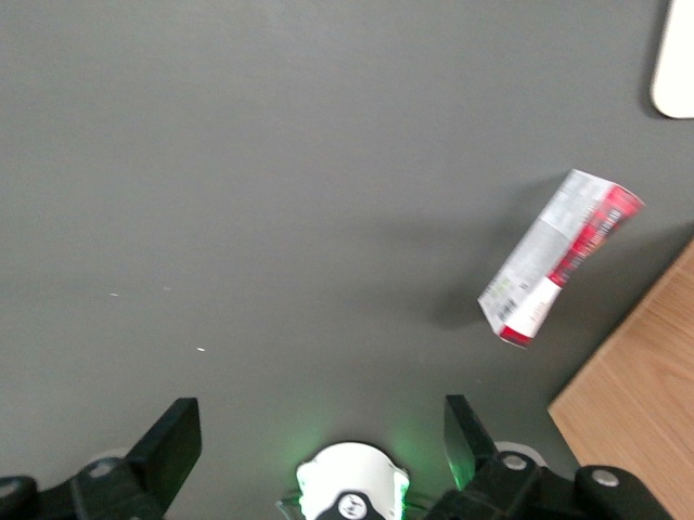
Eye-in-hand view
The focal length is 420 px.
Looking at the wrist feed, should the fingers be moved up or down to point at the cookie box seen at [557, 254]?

Move up in the image.

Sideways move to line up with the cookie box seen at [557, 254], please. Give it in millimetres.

For the cookie box seen at [557, 254]: 250mm to the right.

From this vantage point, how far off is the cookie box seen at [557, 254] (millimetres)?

475mm or so.

